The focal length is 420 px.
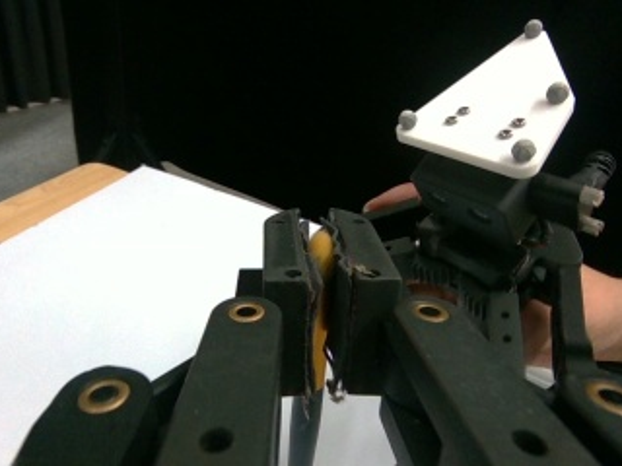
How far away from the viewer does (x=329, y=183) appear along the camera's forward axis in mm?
1239

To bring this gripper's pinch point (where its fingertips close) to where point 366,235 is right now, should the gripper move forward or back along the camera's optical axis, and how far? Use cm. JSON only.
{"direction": "back", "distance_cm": 1.9}

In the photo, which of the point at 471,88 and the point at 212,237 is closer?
the point at 471,88

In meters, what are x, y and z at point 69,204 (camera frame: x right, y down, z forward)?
(-0.321, -0.038, 0.532)

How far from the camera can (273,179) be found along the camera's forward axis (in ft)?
4.318

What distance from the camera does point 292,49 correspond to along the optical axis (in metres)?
1.101

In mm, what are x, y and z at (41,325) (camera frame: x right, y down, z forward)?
(-236, 81, 349)

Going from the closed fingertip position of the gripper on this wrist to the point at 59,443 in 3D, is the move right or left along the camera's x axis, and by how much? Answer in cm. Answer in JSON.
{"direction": "left", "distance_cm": 2.9}

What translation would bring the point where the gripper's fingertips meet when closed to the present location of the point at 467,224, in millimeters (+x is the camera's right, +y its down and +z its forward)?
(65, -11, 67)

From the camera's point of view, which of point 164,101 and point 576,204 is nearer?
point 576,204

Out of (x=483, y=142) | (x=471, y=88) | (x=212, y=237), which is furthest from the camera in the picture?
(x=212, y=237)

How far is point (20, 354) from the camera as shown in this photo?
0.321m

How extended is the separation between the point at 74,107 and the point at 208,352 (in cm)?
154.3

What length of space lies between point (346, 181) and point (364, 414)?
91.1 centimetres

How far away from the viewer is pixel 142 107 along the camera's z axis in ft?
4.589

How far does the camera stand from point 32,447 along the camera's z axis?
4.5 centimetres

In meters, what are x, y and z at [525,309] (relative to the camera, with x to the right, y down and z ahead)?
(0.087, 0.031, 0.180)

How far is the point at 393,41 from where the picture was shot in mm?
999

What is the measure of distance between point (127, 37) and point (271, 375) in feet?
4.911

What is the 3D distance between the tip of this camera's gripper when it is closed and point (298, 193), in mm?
1193

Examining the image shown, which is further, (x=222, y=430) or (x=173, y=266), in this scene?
(x=173, y=266)

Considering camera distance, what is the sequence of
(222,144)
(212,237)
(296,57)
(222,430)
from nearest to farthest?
(222,430), (212,237), (296,57), (222,144)

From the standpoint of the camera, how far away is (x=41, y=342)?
1.097 feet

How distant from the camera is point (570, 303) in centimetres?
16.1

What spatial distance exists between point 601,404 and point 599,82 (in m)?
1.043

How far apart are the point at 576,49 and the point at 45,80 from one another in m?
2.408

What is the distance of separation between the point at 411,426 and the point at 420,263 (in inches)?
5.11
